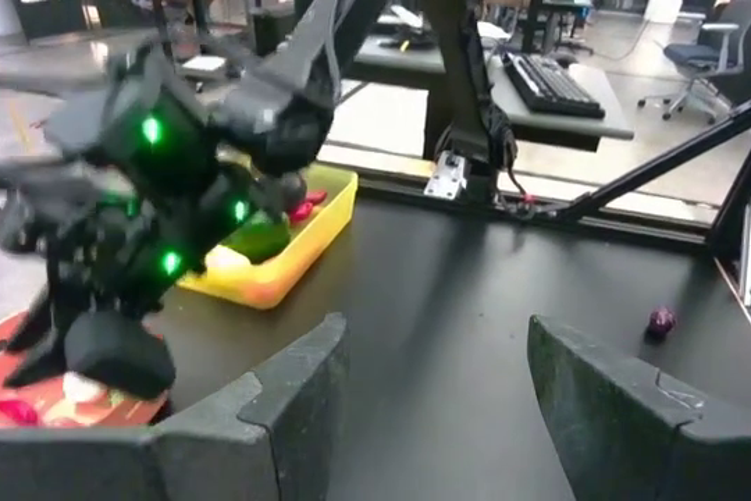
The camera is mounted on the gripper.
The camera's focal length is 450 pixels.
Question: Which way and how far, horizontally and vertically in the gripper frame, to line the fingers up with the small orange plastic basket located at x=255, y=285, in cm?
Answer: You'd move 16.6 centimeters left and 14.0 centimeters down.

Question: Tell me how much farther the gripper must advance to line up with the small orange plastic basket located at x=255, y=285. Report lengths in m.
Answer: Roughly 0.343 meters ahead of the tips.

